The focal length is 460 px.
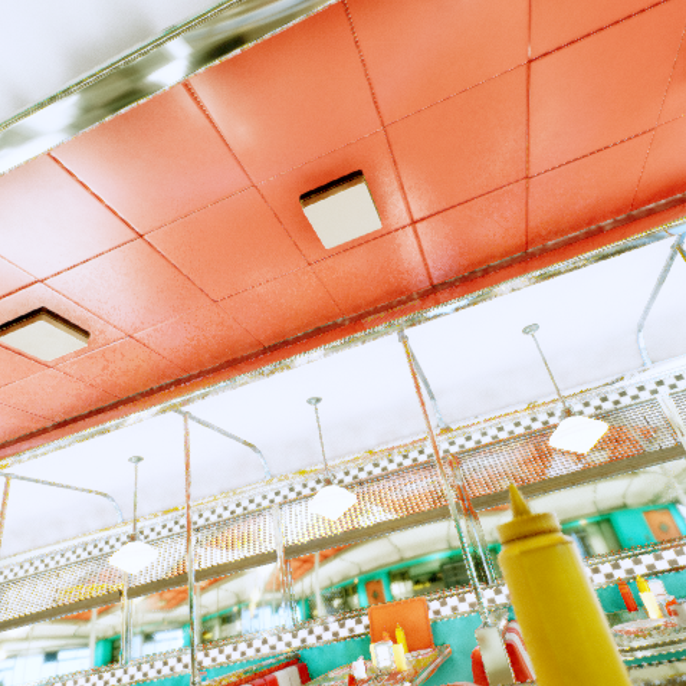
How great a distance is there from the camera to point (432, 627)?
3.97 m

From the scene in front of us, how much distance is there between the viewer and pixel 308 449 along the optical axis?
4994 mm

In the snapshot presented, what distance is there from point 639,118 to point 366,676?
373 cm

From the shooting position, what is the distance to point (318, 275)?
297 centimetres

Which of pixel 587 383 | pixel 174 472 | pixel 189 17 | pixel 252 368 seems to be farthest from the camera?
pixel 174 472

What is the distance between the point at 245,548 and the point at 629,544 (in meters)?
3.72

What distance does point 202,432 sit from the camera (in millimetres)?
4425

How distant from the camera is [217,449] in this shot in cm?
489

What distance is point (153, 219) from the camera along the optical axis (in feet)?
7.79

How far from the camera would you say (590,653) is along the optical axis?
355 millimetres

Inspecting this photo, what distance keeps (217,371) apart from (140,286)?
101 cm

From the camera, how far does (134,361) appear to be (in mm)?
3407

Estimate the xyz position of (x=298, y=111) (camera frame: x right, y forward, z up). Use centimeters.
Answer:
(-19, 204, 98)

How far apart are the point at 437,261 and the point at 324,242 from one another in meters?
0.87

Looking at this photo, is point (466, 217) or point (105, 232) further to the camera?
point (466, 217)

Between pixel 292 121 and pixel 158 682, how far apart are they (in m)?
5.40

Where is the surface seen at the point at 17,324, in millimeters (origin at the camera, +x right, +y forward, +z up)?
(-1919, 2765, 100)

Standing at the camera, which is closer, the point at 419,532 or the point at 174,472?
the point at 419,532

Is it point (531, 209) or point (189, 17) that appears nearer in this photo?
point (189, 17)

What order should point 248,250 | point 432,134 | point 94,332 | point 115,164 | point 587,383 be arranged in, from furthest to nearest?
point 587,383
point 94,332
point 248,250
point 432,134
point 115,164

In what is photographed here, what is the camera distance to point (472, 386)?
180 inches

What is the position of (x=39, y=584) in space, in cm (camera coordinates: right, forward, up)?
(-380, 563, -304)

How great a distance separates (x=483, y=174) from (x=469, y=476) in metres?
2.96
